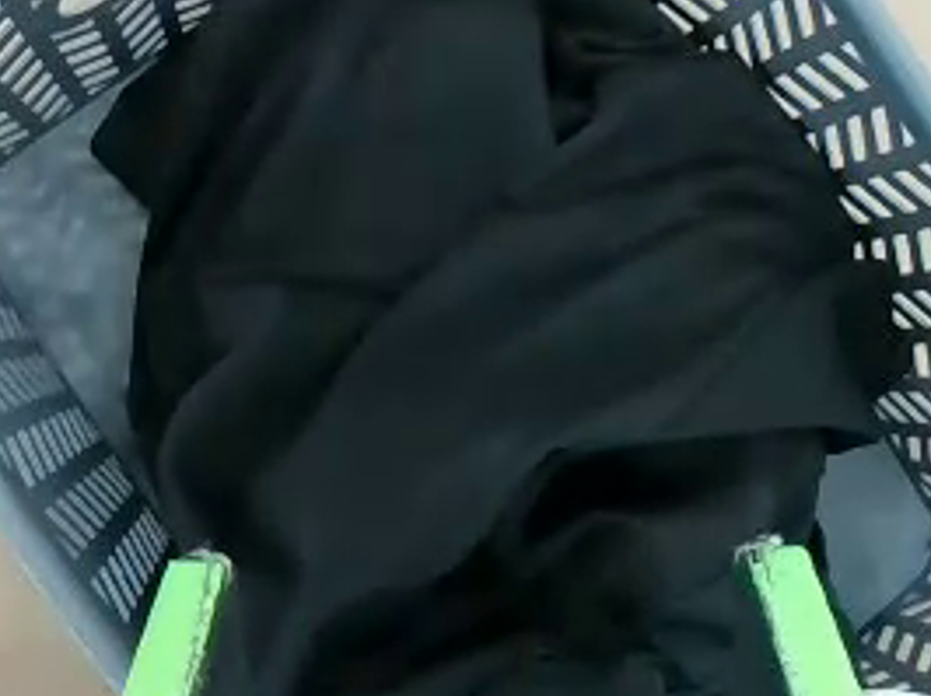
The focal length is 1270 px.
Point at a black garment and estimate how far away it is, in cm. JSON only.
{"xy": [512, 327], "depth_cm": 25.7}
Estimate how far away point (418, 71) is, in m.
0.310
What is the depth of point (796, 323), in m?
0.265
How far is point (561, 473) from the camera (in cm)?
25.3
